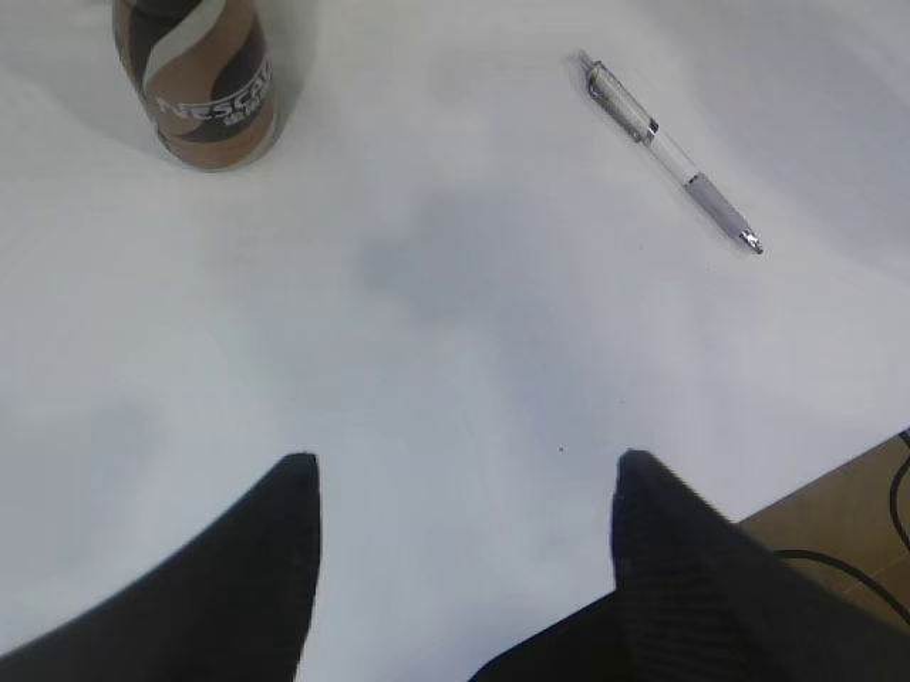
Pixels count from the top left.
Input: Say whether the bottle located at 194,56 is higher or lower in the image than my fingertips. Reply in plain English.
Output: The bottle located at 194,56 is higher in the image.
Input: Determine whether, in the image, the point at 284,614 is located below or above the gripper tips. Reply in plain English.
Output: The point at 284,614 appears below the gripper tips in the image.
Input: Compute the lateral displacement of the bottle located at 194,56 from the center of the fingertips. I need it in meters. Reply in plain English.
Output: The sideways correction needed to align the end effector with the bottle located at 194,56 is 0.099 m to the left.
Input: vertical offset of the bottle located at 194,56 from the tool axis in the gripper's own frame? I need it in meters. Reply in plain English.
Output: The up/down offset of the bottle located at 194,56 from the tool axis, in gripper coordinates, is 0.070 m up.
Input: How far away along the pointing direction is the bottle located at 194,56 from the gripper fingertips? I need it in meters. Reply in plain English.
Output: Along where the gripper points, the separation between its tips and the bottle located at 194,56 is 0.174 m.
